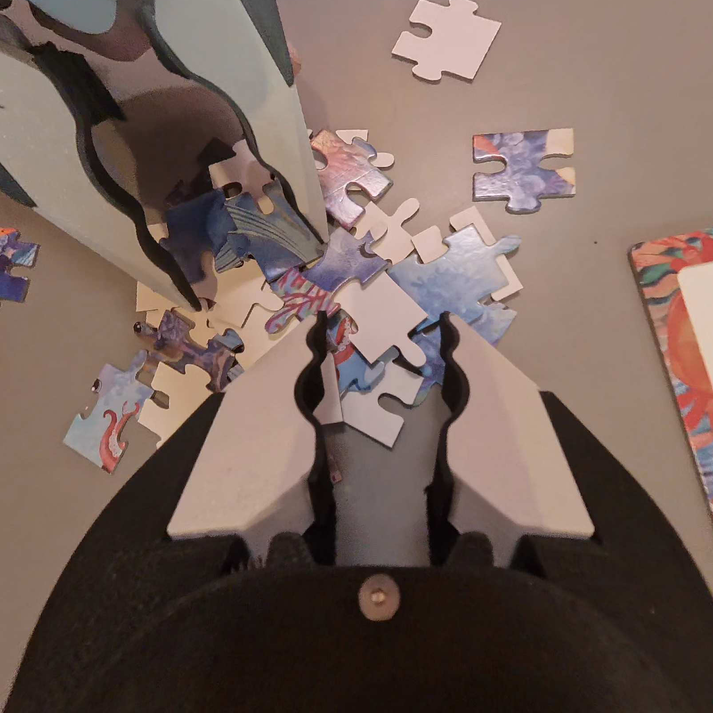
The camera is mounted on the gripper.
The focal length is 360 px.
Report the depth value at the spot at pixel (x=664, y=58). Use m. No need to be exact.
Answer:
around 0.16 m
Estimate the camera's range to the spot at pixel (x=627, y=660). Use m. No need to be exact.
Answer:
around 0.04 m
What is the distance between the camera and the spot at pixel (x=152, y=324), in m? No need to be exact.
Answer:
around 0.20 m
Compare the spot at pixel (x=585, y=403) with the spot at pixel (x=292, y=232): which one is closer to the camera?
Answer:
the spot at pixel (x=585, y=403)
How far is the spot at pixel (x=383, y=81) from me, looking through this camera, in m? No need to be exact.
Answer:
around 0.19 m
